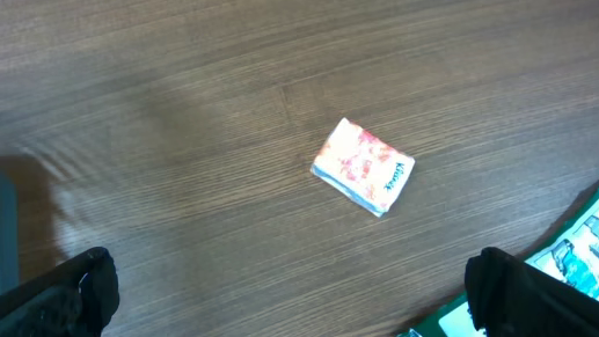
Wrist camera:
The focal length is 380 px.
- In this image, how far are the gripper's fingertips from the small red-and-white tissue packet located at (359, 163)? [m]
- 0.228 m
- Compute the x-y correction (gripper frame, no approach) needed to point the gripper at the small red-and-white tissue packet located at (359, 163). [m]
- 0.052 m to the right and 0.089 m down
